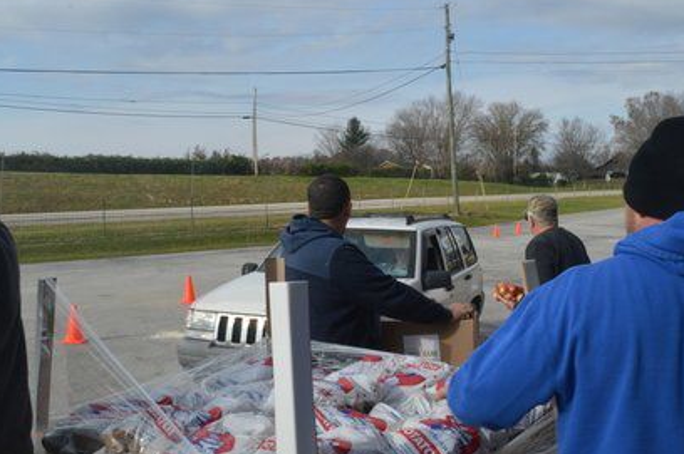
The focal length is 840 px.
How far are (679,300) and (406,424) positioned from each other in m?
1.13

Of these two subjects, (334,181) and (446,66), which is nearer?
(334,181)

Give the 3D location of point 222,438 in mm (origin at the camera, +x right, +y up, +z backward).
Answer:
(-364, -642, -2532)

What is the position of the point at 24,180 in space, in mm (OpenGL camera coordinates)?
(-9917, 1464, -26023)

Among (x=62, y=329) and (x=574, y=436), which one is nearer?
(x=574, y=436)

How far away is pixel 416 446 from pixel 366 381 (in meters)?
0.57

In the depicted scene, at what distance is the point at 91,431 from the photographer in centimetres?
276

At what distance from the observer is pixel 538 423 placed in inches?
114

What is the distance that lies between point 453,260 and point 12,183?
19789 millimetres

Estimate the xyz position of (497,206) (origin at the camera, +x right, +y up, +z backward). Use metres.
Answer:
(9.25, 1.20, -50.07)

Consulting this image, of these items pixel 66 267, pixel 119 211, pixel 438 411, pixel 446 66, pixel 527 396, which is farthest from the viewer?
pixel 446 66

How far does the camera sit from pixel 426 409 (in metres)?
2.85

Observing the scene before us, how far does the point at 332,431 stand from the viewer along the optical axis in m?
2.51

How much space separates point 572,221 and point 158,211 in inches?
746

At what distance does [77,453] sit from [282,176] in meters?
55.3

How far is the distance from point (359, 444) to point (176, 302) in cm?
1208

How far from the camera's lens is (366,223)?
8817 mm

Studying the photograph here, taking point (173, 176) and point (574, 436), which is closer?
point (574, 436)

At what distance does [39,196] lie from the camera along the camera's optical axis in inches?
1064

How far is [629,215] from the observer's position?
6.69 ft

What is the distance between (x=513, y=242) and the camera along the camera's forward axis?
27801 millimetres

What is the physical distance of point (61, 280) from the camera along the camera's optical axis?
675 inches

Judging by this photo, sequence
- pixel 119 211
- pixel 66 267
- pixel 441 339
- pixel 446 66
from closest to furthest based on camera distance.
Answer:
1. pixel 441 339
2. pixel 66 267
3. pixel 119 211
4. pixel 446 66
